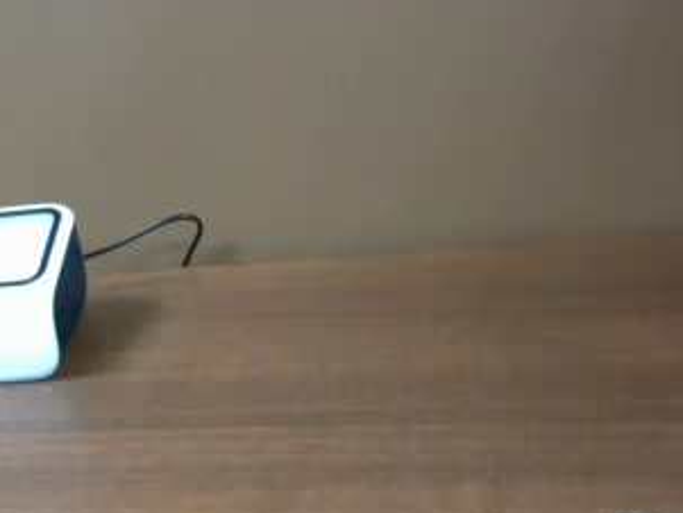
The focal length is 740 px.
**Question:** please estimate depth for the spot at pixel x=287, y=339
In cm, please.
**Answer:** Looks like 51.5 cm.

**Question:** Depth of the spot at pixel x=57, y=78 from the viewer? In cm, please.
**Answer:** Its depth is about 58.5 cm.

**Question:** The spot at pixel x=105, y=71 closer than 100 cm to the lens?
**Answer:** Yes

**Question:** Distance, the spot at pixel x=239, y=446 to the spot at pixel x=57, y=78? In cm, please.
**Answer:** Around 35.6 cm.

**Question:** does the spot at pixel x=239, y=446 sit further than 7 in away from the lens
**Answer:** Yes

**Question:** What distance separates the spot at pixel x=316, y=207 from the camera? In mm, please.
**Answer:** 637 mm.

